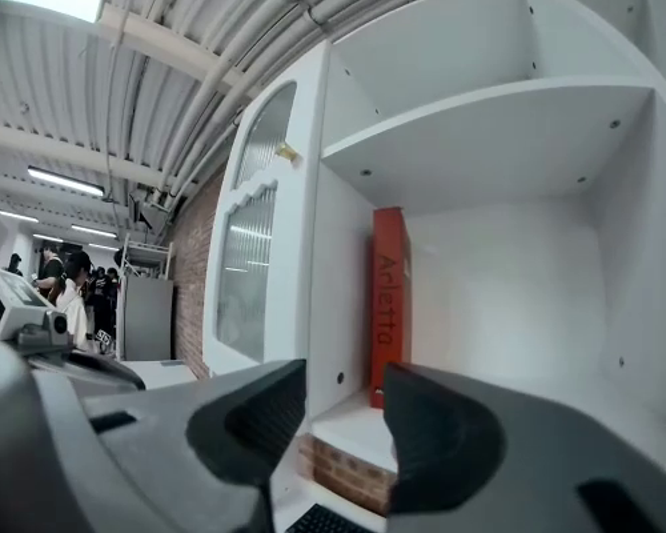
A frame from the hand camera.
Can you tell if the point at column 416, row 168 is more than 13 cm away from the camera? Reply YES or NO.
=> YES
what depth is the red book at column 388, row 300 at
(Unit: centimeters) Digits only.
=> 23.4
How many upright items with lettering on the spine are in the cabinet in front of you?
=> There is one.
How much further from the camera does the point at column 169, row 313 appear to be than the point at column 450, row 441 in centimeters? Digits only.
=> 175.8
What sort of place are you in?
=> You are in a large indoor space with exposed pipes on the ceiling, strip lights and people in the background.
Can you tell if the point at column 353, row 339 is more than 65 cm away from the camera? Reply YES or NO.
=> NO
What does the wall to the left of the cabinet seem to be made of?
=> Brick.
